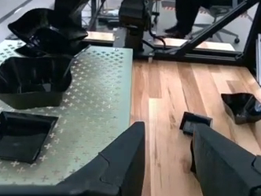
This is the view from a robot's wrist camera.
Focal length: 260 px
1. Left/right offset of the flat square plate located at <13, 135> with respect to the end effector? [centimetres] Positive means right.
-15.1
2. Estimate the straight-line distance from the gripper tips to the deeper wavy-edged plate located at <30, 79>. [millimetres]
289
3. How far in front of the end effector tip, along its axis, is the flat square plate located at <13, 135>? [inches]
5.2
